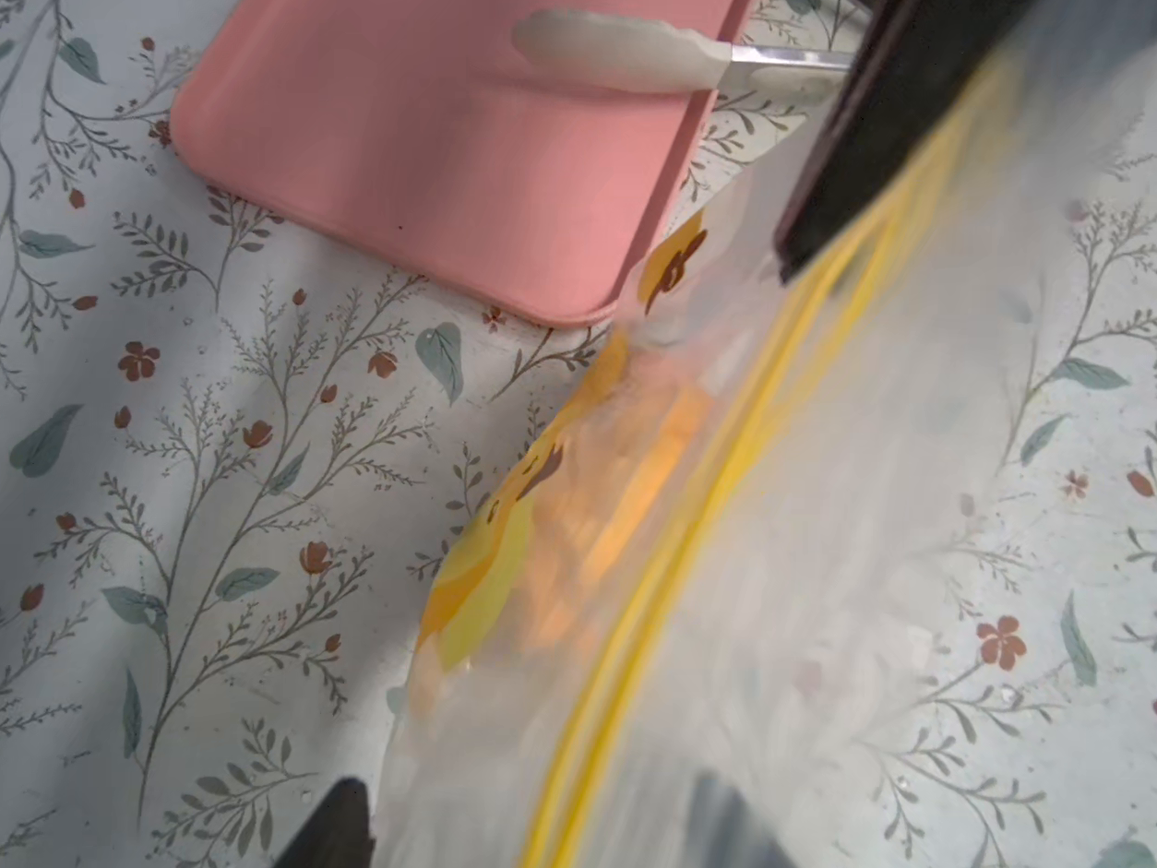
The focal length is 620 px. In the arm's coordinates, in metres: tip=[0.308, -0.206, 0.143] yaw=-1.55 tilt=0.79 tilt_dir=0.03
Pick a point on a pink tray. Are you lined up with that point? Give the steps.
Pink tray: pixel (362, 106)
Spot straight below the gripper: (532, 728)
Offset right in the picture ≈ -0.075 m
Offset up in the picture ≈ 0.249 m
Picture right, in the arm's axes = (cos(yaw), sin(yaw)) = (cos(-1.55), sin(-1.55)) = (0.021, -1.000)
Picture up, in the arm's axes = (-sin(yaw), cos(yaw)) = (1.000, 0.021)
Move = offset right × picture right + offset up × picture up = -0.075 × (0.021, -1.000) + 0.249 × (1.000, 0.021) = (0.247, 0.080) m
Goal = tip + move = (0.308, -0.206) + (0.247, 0.080) = (0.555, -0.126) m
Distance to move = √(0.247² + 0.080²) = 0.260 m
Lined up (within 0.02 m)? 0.260 ≥ 0.02, so no
